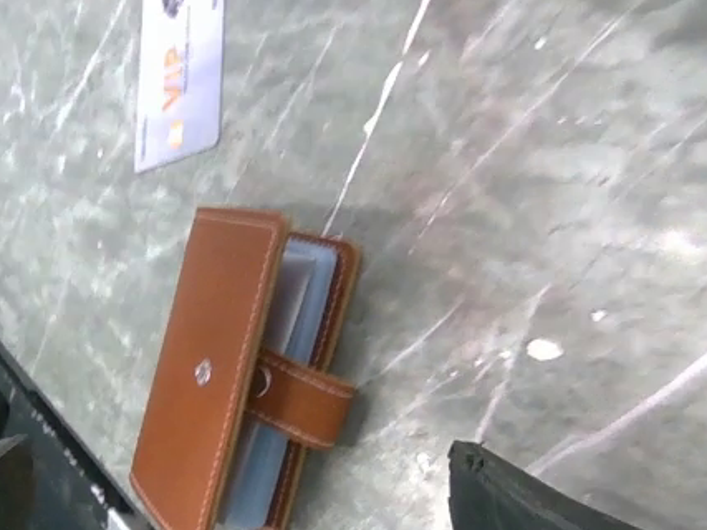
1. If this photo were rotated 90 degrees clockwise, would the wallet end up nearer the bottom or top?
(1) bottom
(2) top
(2)
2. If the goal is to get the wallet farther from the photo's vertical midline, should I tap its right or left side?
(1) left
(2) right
(2)
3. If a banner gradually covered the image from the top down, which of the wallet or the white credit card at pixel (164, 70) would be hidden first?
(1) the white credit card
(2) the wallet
(1)
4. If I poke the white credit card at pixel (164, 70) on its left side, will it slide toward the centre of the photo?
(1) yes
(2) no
(1)
